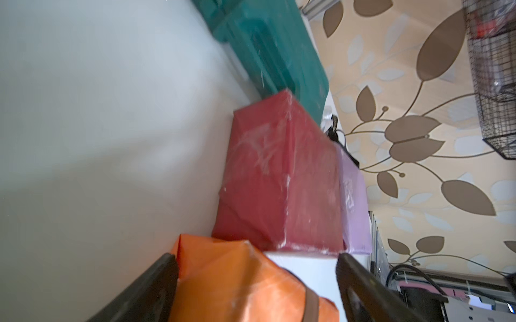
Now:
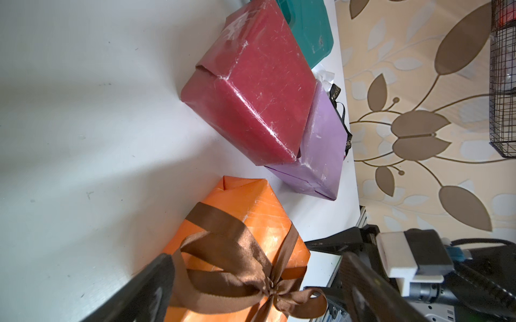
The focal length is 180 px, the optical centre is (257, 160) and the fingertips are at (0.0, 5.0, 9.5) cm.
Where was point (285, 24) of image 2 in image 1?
[307, 117]
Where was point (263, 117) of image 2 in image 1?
[316, 246]
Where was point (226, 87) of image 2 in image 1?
[285, 251]
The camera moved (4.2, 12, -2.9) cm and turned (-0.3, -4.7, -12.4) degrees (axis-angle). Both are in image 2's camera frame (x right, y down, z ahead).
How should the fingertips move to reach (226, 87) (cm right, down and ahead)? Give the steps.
In image 1: (285, 251)
Lens distortion: small
With the camera's turn undone = (285, 251) rotated by (0.3, 4.7, 12.4) degrees = (280, 256)
Disparity in y = 256 - 87 = 169 px
Pixels from centre = 256 - 160 = 96 px
Depth = (focal length * move down - pixels from centre * move ahead) / disparity = (180 * 12 - 96 * (-2.9)) / 169 = (2160 - (-278.4)) / 169 = 2438.4 / 169 = 14.4 cm
Right of the camera: about -2.5 cm
Down from the camera: about -5.5 cm
From the fingertips = (right, down, depth) - fingertips = (-2.5, -5.5, 14.4) - (0.0, 5.0, 9.5) = (-2.5, -10.5, 4.9) cm
Would closing now pinch that exact spot? no
